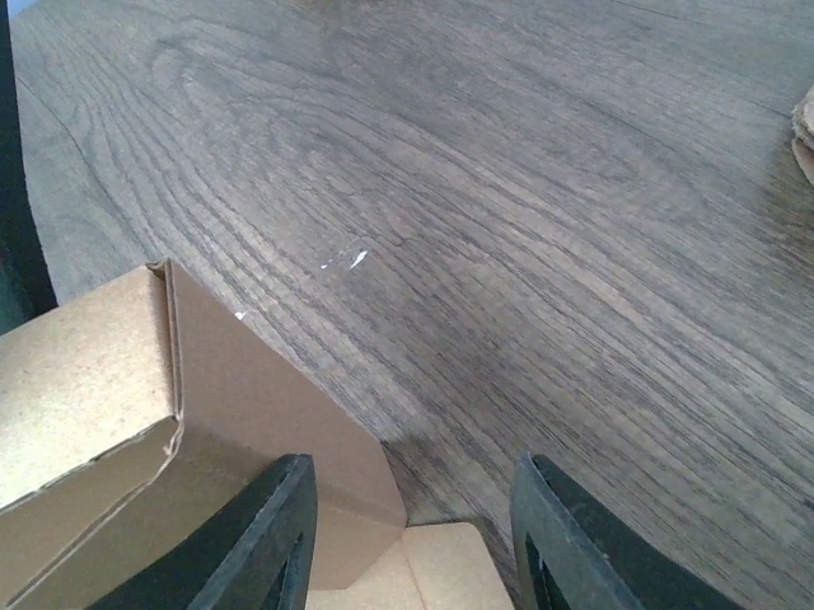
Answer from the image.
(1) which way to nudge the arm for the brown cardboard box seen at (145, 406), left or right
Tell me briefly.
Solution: The brown cardboard box seen at (145, 406) is positioned to the gripper's left.
